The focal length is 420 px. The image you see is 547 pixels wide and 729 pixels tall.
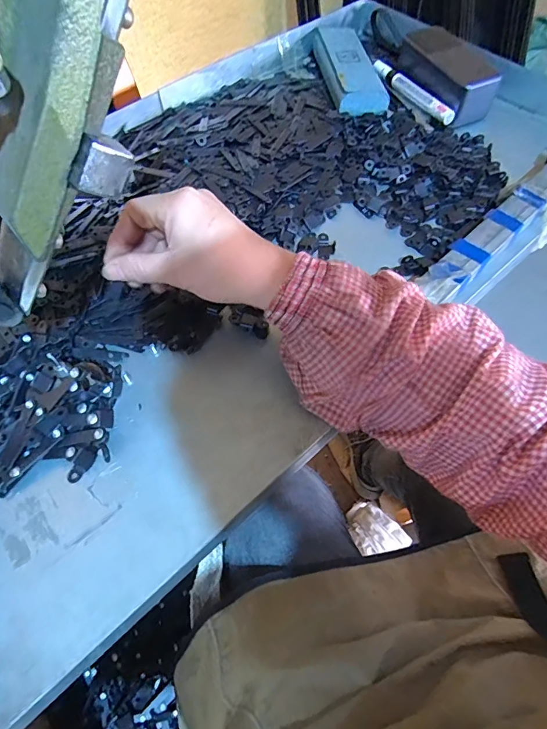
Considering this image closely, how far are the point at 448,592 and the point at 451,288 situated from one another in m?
0.35

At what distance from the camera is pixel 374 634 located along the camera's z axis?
0.42 meters

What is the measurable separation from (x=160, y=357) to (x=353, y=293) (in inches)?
6.75

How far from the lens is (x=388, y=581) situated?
0.47 metres

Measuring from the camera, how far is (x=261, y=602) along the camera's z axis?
40.3 centimetres

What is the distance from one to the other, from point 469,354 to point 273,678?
12.92 inches

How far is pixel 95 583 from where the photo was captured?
27.0cm

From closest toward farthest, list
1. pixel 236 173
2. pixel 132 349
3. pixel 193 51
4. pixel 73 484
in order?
pixel 73 484 → pixel 132 349 → pixel 236 173 → pixel 193 51

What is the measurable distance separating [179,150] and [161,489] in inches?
13.91

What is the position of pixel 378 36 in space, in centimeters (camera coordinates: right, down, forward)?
(14.6, -45.4, 58.2)

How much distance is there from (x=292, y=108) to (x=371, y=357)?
0.37 metres

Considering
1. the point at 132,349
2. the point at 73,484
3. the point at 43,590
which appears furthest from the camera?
the point at 132,349

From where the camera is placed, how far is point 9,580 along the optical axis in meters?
0.27

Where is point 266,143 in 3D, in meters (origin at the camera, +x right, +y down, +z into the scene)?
(-0.007, -0.242, 0.461)

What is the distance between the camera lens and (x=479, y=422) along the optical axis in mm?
270

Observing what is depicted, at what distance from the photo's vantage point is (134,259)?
11.68 inches

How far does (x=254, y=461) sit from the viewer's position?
0.31 meters

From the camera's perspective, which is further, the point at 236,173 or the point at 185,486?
the point at 236,173

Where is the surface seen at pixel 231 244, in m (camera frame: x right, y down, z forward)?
(-0.028, -0.079, 0.277)

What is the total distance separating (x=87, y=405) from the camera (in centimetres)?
31.1

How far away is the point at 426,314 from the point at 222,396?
0.16 m

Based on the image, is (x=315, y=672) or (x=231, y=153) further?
(x=231, y=153)
